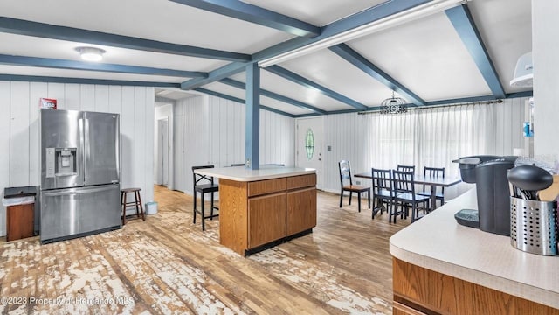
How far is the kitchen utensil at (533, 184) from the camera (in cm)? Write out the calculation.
Opposite edges: (507, 179), (553, 179)
Physical size ≈ 14.8 cm
Size in pixels = 553 − 507 = 46 px
Focal length ≈ 280 px
Depth = focal length × physical size / size in pixels = 280 × 14.8 / 46 = 90.1 cm
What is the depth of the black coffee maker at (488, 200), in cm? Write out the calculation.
Opposite edges: (486, 155), (486, 232)
Physical size ≈ 32.1 cm
Size in pixels = 232 − 155 = 77 px
Depth = focal length × physical size / size in pixels = 280 × 32.1 / 77 = 116.7 cm
